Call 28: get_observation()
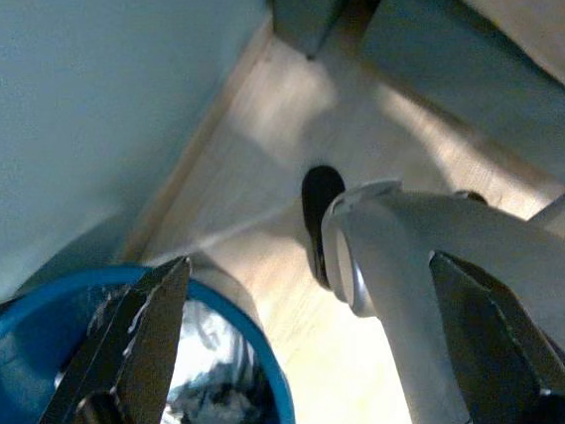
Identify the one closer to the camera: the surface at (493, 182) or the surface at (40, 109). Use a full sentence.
Between the surface at (493, 182) and the surface at (40, 109), the one more in the foreground is the surface at (40, 109).
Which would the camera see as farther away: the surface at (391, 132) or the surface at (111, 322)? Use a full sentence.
As for the surface at (391, 132) and the surface at (111, 322), the farther away is the surface at (391, 132).
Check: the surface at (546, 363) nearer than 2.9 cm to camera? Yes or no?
no
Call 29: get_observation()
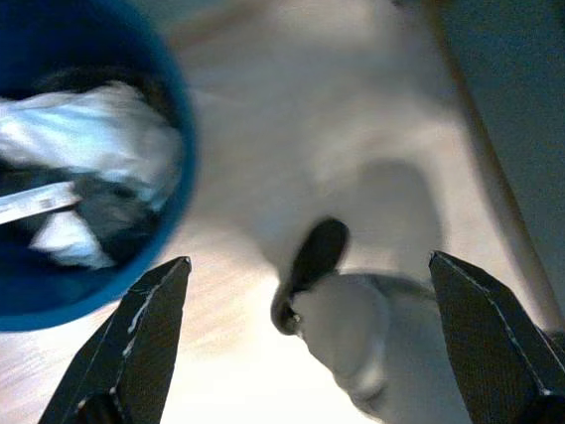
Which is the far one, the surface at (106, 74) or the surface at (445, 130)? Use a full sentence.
Of the surface at (106, 74) and the surface at (445, 130), the more remote from the camera is the surface at (445, 130).
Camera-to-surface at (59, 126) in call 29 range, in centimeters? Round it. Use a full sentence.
The camera is separated from the surface at (59, 126) in call 29 by 46 cm.
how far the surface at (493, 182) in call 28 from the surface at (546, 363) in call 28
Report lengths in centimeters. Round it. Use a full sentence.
The segment joining the surface at (493, 182) in call 28 and the surface at (546, 363) in call 28 has a length of 65 cm.
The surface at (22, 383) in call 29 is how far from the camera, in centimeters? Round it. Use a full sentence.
Measured from the camera, the surface at (22, 383) in call 29 is 63 cm away.
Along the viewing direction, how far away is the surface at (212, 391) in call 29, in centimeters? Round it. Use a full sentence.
Seen from the camera, the surface at (212, 391) in call 29 lies at a depth of 66 cm.
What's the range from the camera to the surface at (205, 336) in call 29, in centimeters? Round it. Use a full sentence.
The distance from the camera to the surface at (205, 336) in call 29 is 65 cm.
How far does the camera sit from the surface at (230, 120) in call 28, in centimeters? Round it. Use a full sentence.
The range from the camera to the surface at (230, 120) in call 28 is 64 cm.
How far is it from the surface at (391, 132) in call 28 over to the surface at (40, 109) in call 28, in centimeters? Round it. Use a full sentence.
The distance from the surface at (391, 132) in call 28 to the surface at (40, 109) in call 28 is 51 cm.
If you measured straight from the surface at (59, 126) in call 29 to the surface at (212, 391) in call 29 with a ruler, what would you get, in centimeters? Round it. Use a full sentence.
The segment joining the surface at (59, 126) in call 29 and the surface at (212, 391) in call 29 has a length of 46 cm.
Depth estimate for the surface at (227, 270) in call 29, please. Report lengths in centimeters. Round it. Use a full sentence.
The camera sees the surface at (227, 270) in call 29 at a depth of 64 cm.
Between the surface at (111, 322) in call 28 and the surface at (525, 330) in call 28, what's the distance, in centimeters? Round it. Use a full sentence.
The straight-line distance between the surface at (111, 322) in call 28 and the surface at (525, 330) in call 28 is 8 cm.
